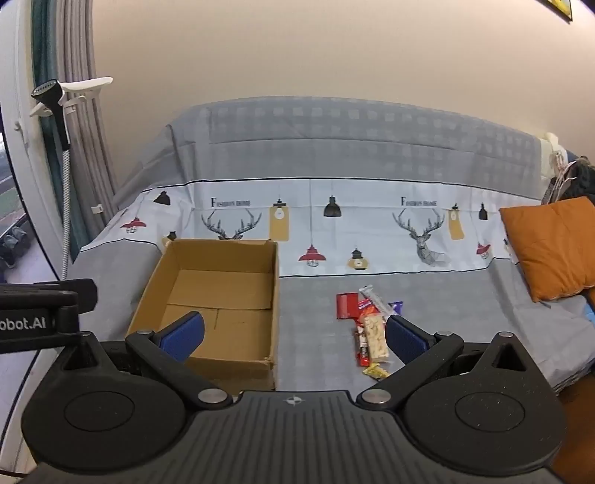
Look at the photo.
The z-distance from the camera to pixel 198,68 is 0.809 metres.
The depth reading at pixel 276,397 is 0.058 metres.
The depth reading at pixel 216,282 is 0.704 metres.
